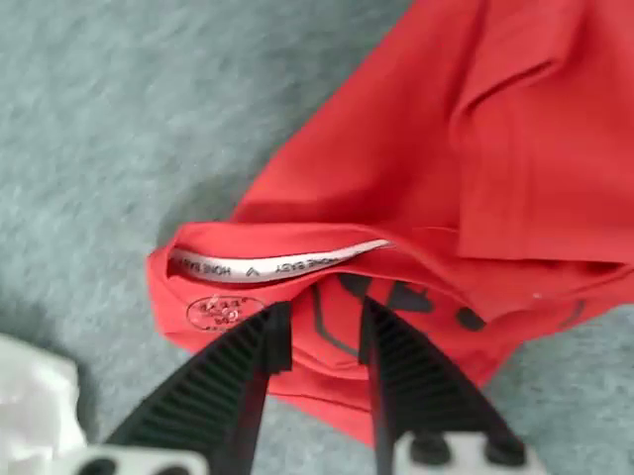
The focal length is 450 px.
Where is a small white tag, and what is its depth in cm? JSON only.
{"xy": [216, 269], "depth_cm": 17.1}
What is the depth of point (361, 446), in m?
0.229
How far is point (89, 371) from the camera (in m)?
0.231
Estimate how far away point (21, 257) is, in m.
0.221
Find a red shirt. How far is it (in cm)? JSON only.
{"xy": [457, 190], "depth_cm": 17.5}
